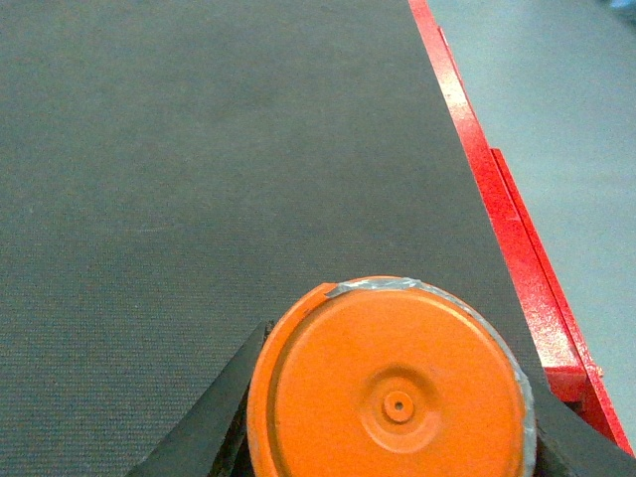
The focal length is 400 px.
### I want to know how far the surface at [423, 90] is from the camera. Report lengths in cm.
About 44.1 cm.

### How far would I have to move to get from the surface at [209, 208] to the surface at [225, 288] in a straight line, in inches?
Best guess: 3.0 in.

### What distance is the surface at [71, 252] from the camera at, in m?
It's roughly 0.273 m from the lens.

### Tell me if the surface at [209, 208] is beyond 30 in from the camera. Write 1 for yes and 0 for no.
0

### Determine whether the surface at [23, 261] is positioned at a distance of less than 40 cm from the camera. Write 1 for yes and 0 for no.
1

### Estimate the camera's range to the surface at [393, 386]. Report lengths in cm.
The surface at [393, 386] sits about 6.4 cm away.

